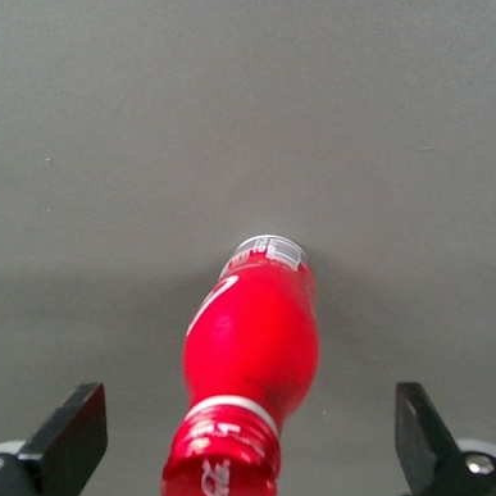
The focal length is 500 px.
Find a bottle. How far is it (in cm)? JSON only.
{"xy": [251, 340], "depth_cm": 16.5}
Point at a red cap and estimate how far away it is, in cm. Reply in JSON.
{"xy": [221, 472], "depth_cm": 11.8}
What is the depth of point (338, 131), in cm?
28.5
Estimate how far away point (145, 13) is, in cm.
27.7
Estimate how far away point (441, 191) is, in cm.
29.0
